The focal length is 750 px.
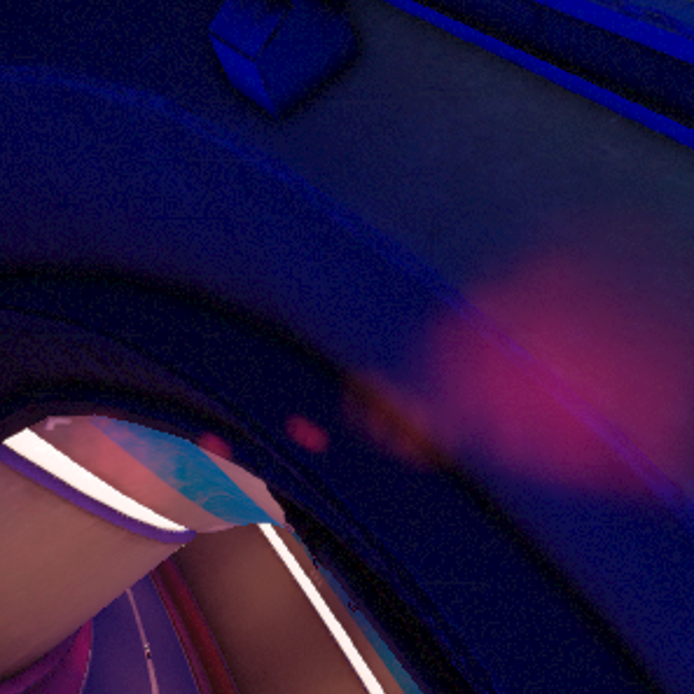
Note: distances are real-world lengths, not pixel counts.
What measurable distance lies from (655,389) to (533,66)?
1301 mm

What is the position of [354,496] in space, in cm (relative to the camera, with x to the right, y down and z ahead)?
(3, 114, 557)

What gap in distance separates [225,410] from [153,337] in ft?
3.99

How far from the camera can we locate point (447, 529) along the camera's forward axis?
5.24 meters

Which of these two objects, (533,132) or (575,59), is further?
(533,132)

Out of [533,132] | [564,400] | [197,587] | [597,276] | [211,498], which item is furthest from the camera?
[197,587]

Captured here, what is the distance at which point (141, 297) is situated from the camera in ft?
24.4

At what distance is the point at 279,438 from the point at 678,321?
3753 mm

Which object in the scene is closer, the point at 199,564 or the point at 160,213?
the point at 160,213

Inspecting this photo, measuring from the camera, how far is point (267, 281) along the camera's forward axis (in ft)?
18.7

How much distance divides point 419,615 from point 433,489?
2.20 m

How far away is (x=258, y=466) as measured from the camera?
8.44m

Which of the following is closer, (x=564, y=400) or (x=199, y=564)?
(x=564, y=400)

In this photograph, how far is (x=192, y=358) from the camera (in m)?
6.78

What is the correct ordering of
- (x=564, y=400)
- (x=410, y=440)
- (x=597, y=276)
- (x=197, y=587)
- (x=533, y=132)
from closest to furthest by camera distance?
(x=564, y=400) → (x=597, y=276) → (x=533, y=132) → (x=410, y=440) → (x=197, y=587)

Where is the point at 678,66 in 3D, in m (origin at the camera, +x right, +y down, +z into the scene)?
(0.99, -0.83, 2.58)

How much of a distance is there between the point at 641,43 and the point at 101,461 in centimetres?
1168

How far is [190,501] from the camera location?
15516mm

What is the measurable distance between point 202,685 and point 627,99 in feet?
142

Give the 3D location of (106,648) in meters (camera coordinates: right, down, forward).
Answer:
(-10.99, 13.74, 31.54)

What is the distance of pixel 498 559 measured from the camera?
198 inches

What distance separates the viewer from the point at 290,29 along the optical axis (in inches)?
152

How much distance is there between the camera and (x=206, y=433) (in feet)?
29.2
